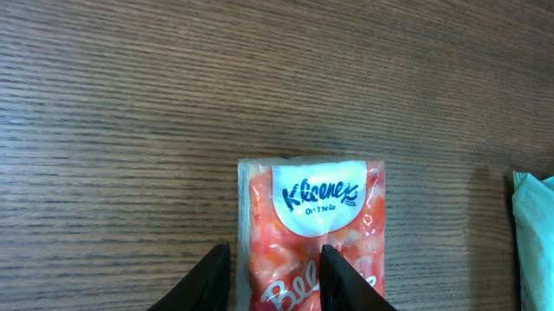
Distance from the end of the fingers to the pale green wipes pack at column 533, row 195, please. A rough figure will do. 14 cm.
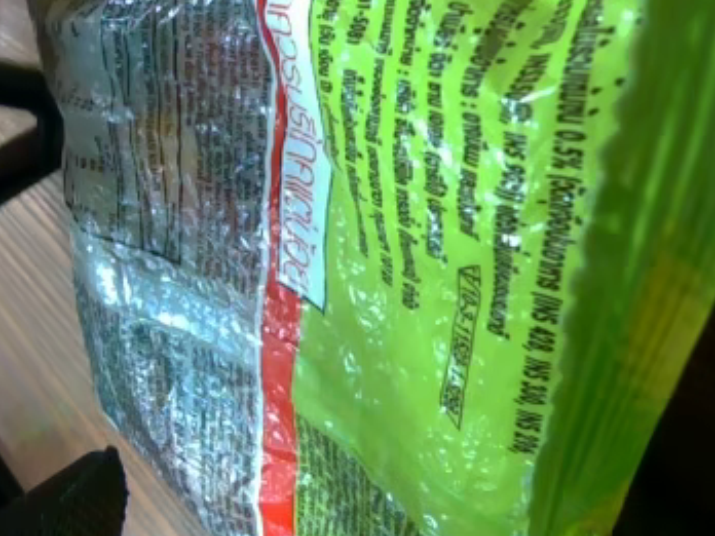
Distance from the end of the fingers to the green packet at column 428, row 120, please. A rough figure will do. 6 cm.
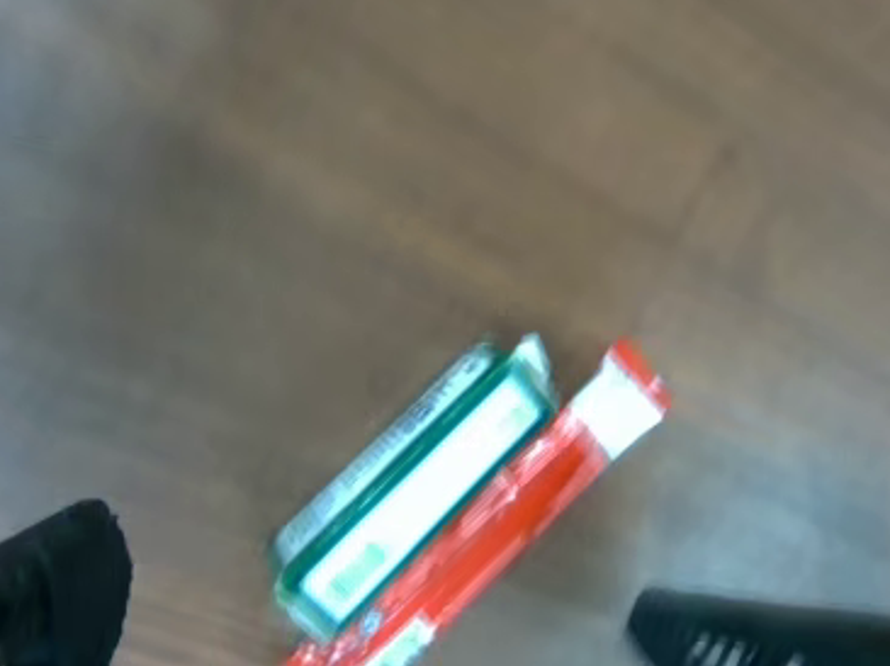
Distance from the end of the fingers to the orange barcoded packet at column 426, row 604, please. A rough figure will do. 18 cm.
